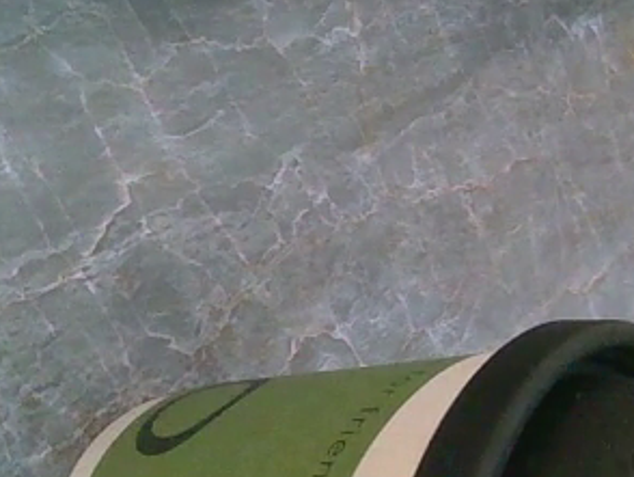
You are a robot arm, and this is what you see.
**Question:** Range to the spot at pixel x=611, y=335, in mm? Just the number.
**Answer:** 115

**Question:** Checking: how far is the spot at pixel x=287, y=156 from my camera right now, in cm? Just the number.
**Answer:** 22.7

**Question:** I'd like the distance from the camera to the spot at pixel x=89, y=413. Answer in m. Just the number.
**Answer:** 0.185

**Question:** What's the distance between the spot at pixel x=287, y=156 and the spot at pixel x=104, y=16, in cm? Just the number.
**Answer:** 5.6

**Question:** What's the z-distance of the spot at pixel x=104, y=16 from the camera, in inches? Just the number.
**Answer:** 7.8

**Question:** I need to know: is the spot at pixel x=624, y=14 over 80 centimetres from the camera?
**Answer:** Nope.

